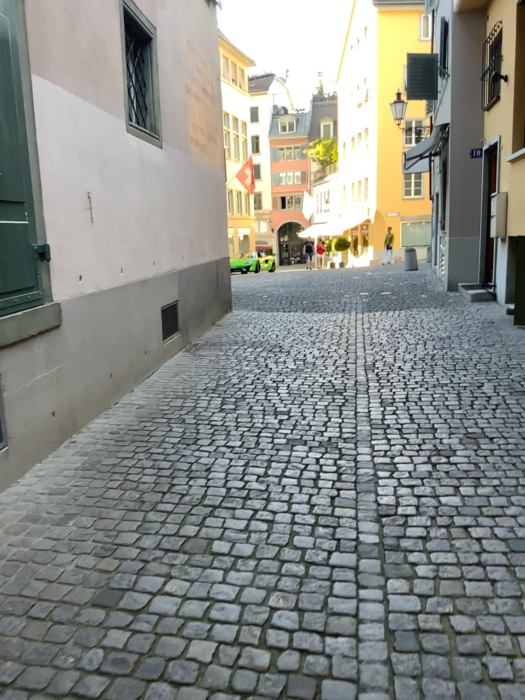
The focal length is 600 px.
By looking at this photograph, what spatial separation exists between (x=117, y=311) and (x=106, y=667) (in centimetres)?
328

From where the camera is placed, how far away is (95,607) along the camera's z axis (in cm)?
209

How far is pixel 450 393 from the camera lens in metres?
4.62

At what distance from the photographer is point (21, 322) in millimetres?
3181

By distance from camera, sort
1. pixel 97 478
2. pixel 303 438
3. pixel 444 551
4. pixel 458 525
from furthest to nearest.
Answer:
pixel 303 438
pixel 97 478
pixel 458 525
pixel 444 551

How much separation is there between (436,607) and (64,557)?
1.43 metres

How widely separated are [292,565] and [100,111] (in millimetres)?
3599

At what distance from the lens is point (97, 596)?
215 cm

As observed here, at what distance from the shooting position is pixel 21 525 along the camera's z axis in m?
2.66

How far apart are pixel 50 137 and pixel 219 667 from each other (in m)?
3.07

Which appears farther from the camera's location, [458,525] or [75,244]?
[75,244]

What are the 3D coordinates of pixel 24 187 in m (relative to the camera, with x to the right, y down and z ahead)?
(-1.24, -0.84, 3.11)

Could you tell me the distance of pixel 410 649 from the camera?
6.15 ft

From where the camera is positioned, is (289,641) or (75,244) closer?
(289,641)

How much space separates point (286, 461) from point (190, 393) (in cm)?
153

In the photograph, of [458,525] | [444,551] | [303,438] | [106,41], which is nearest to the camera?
[444,551]

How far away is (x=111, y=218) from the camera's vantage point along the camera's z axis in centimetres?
467

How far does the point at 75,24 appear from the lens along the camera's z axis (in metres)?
3.98

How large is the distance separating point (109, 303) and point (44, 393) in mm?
1265

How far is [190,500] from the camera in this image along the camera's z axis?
292cm

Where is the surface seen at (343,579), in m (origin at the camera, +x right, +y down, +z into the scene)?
(0.30, 0.86, 2.26)

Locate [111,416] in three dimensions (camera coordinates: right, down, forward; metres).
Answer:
(-1.06, 0.46, 4.23)

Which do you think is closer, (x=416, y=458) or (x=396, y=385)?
(x=416, y=458)
